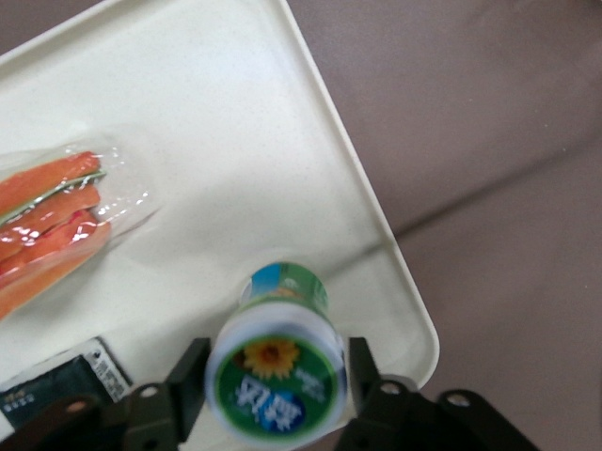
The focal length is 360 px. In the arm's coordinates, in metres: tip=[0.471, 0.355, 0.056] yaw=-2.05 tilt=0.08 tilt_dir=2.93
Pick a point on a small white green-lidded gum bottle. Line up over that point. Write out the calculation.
Small white green-lidded gum bottle: pixel (277, 369)
Going straight down, the gripper lands at: (282, 350)
Offset right in the image ≈ -0.001 m
Offset up in the image ≈ 0.005 m (measured parallel to the ground, though from here the point appears below the landing spot)
Image right, in the arm's axes = (cos(yaw), sin(yaw)) = (cos(-2.05), sin(-2.05)) = (-0.461, -0.887)
Image up, in the arm's axes = (-sin(yaw), cos(yaw)) = (0.887, -0.461)
Move = offset right * image right + offset up * image up = -0.001 * (-0.461, -0.887) + 0.005 * (0.887, -0.461) = (0.005, -0.001) m
Goal = tip + move = (0.471, 0.355) + (0.005, -0.001) = (0.476, 0.354) m
Distance to move = sqrt(0.005^2 + (-0.001)^2) = 0.005 m
Lined up already (within 0.02 m)? 0.005 < 0.02, so yes
